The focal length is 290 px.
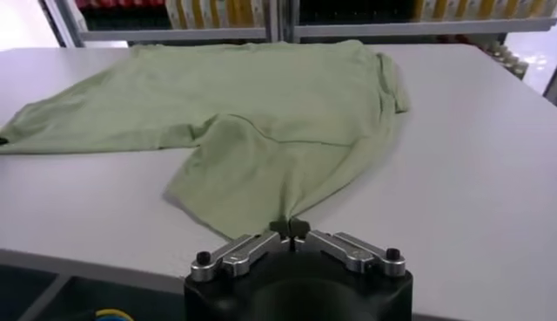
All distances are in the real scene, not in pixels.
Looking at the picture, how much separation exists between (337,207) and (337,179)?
0.035 metres

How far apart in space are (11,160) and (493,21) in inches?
51.26

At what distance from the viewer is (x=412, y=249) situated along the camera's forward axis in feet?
0.729

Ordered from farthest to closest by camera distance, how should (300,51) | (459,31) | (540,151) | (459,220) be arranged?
(459,31) > (300,51) > (540,151) > (459,220)

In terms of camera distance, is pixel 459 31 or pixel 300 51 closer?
pixel 300 51

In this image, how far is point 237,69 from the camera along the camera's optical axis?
0.541 m

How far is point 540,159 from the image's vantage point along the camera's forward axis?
29.1cm

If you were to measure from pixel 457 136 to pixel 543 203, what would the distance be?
0.352ft

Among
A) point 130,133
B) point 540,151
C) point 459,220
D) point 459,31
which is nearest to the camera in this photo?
point 459,220

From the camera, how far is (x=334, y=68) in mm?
511

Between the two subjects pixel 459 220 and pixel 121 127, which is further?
pixel 121 127

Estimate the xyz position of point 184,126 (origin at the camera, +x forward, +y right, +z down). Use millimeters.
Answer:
(382, -129, -49)

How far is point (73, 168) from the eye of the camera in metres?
0.344

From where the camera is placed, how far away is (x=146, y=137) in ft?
1.239

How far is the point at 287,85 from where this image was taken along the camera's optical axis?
0.474 metres

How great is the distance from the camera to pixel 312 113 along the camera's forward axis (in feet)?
1.285

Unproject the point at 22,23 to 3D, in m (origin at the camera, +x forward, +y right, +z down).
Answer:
(2.073, -1.870, -1.012)

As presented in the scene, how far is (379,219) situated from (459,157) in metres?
0.128

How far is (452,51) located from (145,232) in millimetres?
575

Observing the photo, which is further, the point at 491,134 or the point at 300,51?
the point at 300,51

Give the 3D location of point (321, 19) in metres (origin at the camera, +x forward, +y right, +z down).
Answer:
(1.085, 0.151, -0.543)

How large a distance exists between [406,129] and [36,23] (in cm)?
276.1

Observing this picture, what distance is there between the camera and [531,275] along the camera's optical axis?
0.201 m
